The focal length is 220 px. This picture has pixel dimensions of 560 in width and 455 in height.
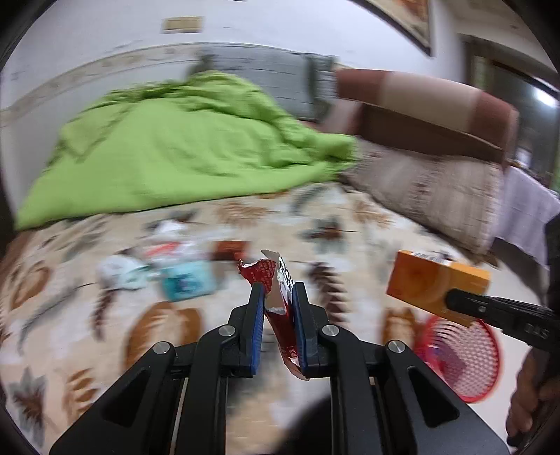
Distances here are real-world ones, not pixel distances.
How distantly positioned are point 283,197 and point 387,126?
0.637m

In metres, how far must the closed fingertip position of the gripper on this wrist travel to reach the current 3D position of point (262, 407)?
0.178

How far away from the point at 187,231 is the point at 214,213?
10.0 cm

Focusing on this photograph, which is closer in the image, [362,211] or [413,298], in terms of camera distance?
[413,298]

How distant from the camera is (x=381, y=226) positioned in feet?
1.758

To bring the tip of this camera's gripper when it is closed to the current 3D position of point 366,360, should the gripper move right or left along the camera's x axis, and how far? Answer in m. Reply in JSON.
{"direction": "right", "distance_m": 0.032}

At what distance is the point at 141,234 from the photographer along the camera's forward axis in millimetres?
434

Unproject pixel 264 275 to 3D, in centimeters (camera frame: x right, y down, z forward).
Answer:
(-0.8, 2.4, 12.0)

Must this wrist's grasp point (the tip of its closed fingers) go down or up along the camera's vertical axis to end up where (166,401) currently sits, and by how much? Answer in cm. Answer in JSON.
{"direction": "down", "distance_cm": 1.8}

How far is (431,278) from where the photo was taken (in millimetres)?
156

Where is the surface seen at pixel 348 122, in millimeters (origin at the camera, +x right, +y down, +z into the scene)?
(335, -532, 900)

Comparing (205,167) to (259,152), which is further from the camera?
(259,152)

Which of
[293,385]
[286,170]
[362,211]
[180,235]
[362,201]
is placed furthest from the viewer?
[286,170]

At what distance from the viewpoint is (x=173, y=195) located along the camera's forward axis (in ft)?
1.771

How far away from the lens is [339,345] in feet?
0.228

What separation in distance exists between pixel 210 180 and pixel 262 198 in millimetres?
167

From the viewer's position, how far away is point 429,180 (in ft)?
1.892

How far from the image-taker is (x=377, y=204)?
0.648m

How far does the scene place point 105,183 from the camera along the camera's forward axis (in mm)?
455

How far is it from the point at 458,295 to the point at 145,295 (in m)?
0.416

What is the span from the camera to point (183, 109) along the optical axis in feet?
2.197

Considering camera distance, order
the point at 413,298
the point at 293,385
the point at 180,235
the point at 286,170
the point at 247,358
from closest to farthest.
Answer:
the point at 247,358 < the point at 413,298 < the point at 293,385 < the point at 180,235 < the point at 286,170

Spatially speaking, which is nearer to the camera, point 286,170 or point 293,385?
point 293,385

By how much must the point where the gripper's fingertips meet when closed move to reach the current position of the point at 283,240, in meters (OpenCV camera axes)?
(0.010, -0.019, 0.329)

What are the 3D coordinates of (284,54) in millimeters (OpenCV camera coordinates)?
(23, -822, 736)

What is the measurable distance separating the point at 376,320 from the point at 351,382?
0.291 m

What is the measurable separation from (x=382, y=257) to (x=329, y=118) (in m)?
0.833
